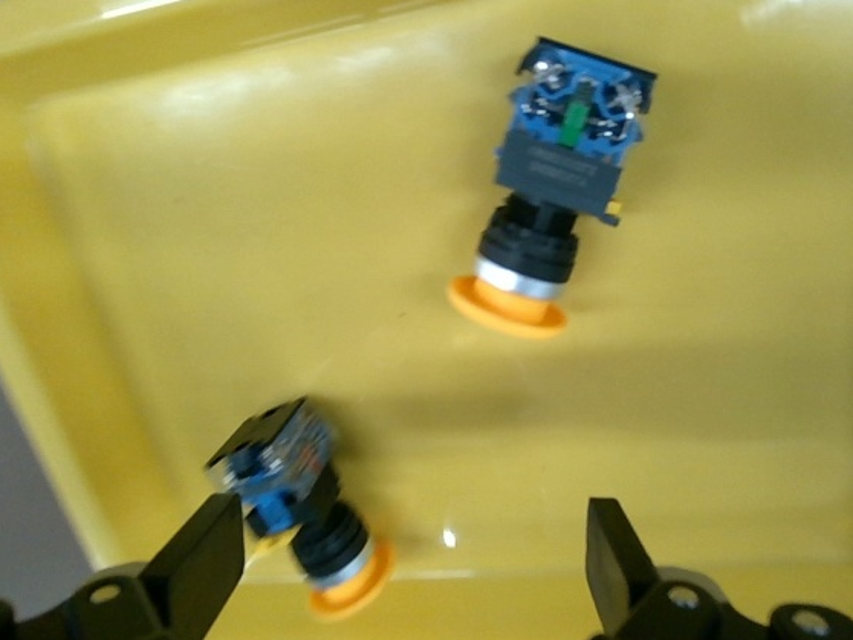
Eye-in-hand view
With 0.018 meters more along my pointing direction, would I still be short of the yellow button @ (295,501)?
yes
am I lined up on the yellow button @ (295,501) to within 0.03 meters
no
